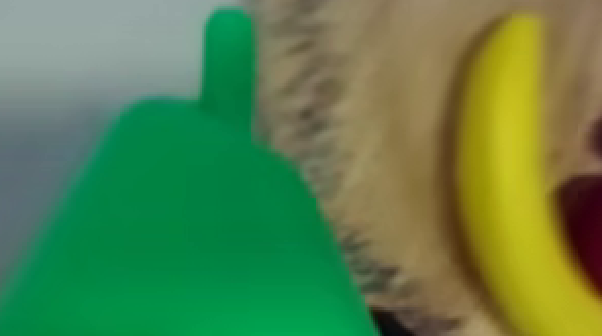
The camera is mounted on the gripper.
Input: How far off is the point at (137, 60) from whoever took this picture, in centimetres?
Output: 32.0
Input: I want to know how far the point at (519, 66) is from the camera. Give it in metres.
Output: 0.299
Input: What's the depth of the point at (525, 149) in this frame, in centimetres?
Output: 29.5
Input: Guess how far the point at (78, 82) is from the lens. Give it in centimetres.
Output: 31.9
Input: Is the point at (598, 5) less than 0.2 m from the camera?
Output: nope
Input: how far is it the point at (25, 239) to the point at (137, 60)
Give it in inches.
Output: 3.6
